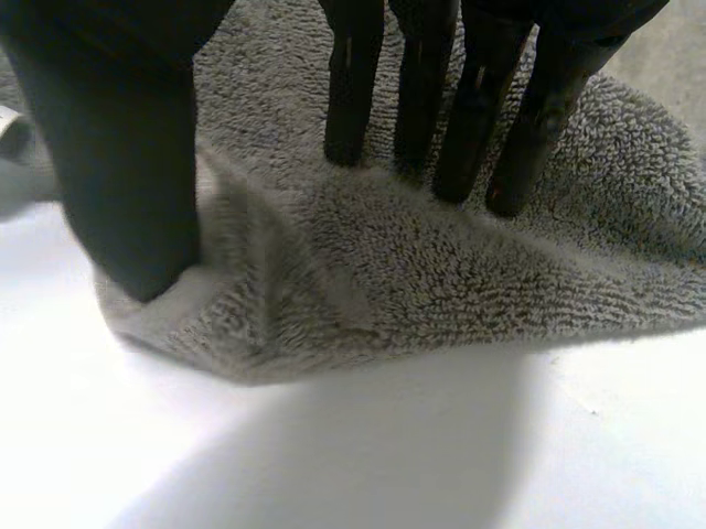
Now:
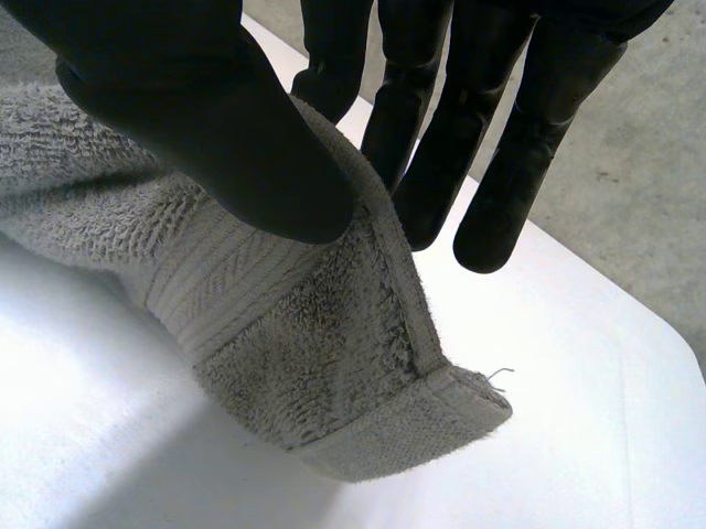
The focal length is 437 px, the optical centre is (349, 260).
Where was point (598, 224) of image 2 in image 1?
out of view
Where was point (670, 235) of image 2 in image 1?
out of view
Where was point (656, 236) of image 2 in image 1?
out of view
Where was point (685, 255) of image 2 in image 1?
out of view
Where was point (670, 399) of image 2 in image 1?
out of view
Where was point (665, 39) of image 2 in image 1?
out of view
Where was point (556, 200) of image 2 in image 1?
out of view
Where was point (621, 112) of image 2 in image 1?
out of view
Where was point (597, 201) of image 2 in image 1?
out of view
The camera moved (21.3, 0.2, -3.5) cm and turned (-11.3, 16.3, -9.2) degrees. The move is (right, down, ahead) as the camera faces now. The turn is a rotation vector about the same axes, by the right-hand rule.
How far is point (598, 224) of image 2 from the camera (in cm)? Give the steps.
Same point in image 1: out of view, so can't triangulate
Estimated depth ≈ 60.5 cm
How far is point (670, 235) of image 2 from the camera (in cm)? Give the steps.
Same point in image 1: out of view, so can't triangulate
Estimated depth ≈ 56.9 cm
